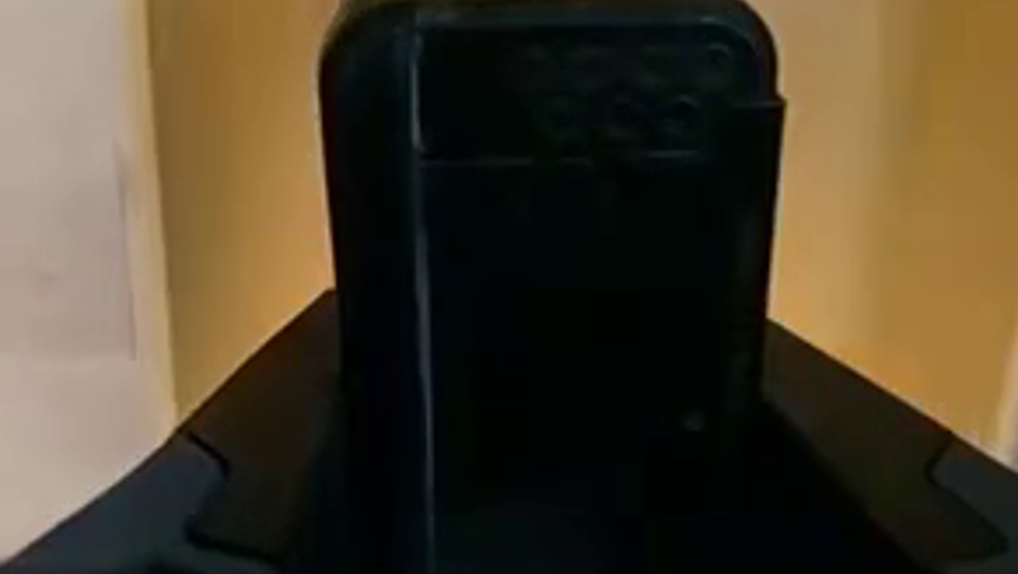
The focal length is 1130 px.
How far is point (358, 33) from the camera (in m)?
0.07
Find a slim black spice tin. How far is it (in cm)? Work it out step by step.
Position in the image: (547, 313)
Opposite edges: (339, 303), (768, 278)
Apparent span = sqrt((768 - 339)**2 + (303 - 278)**2) = 430 px
Real span ~ 2.9 cm
Distance = focal length * real span / apparent span = 1130 * 2.9 / 430 = 7.6 cm
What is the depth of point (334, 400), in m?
0.08
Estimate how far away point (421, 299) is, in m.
0.08
